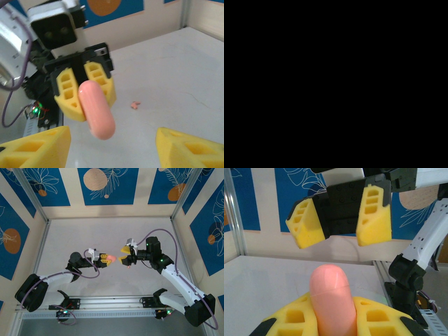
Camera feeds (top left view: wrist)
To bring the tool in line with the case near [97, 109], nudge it left.
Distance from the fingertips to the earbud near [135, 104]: thirty-four centimetres.
